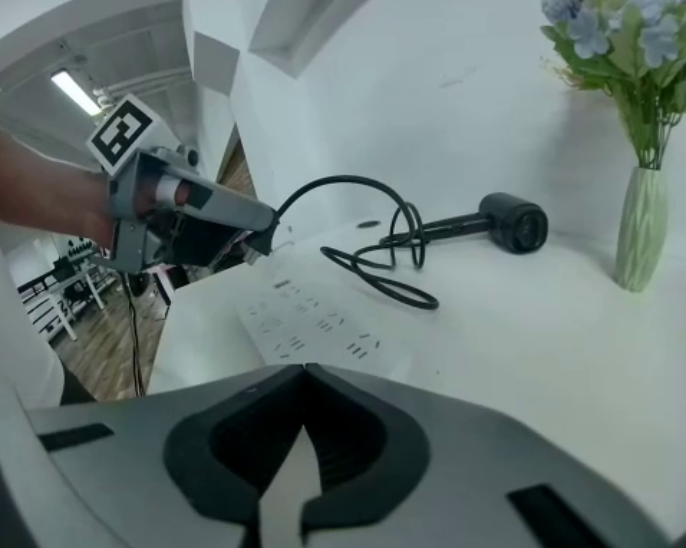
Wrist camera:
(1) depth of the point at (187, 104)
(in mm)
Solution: 2783 mm
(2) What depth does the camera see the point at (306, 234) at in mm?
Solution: 905 mm
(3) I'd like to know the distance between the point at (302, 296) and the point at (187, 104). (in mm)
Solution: 5042 mm
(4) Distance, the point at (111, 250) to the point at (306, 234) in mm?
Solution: 791 mm
